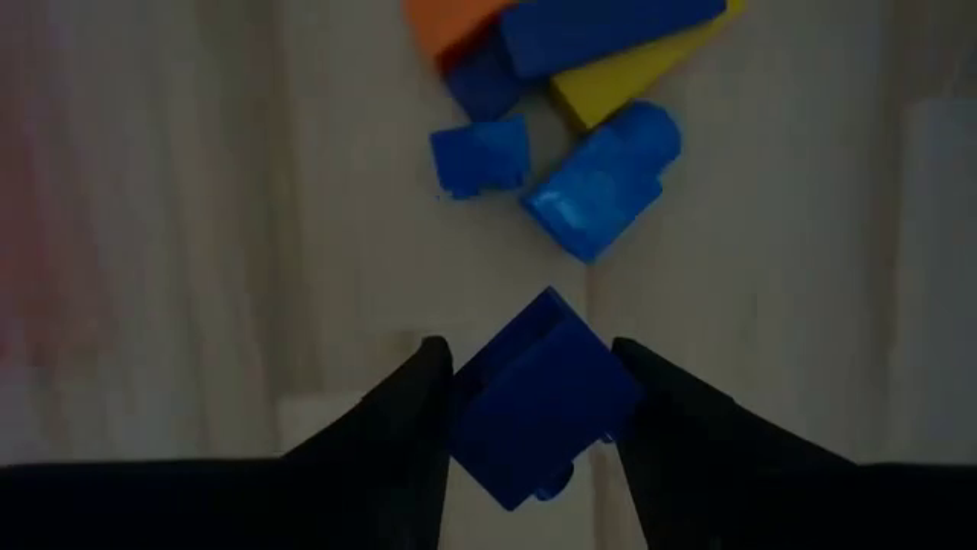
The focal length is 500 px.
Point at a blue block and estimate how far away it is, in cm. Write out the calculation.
Position in the image: (547, 394)
Opposite edges: (467, 471), (600, 343)
Span in pixels = √((600 − 467)² + (471 − 343)²) = 185 px
Real span ≈ 3.2 cm
Distance from the camera = focal length × real span / span in pixels = 500 × 3.2 / 185 = 8.6 cm
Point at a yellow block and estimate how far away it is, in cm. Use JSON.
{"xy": [596, 89], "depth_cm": 18.2}
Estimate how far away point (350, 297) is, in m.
0.21
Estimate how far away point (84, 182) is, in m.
0.19
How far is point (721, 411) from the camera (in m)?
0.07
